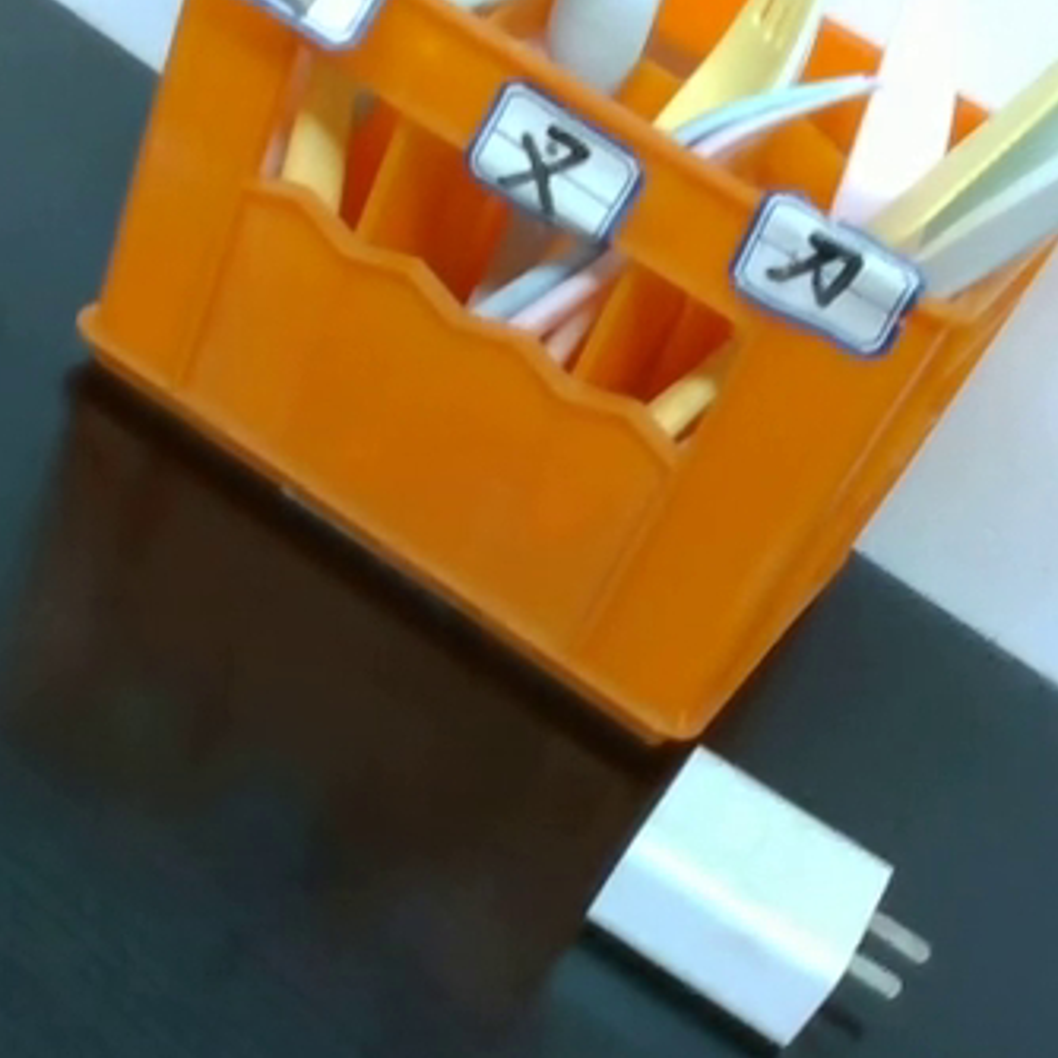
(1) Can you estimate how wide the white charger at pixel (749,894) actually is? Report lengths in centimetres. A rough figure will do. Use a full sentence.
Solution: Measured across, the white charger at pixel (749,894) comes to 5 centimetres.
